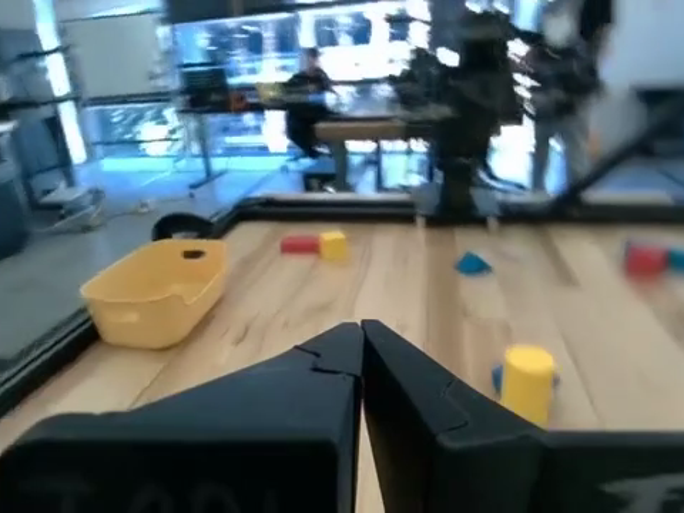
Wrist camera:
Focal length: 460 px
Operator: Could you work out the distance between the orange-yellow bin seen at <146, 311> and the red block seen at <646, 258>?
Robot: 54.6 centimetres
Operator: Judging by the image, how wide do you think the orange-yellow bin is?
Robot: 16.0 centimetres
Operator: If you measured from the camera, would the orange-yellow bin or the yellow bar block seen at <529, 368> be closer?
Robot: The yellow bar block
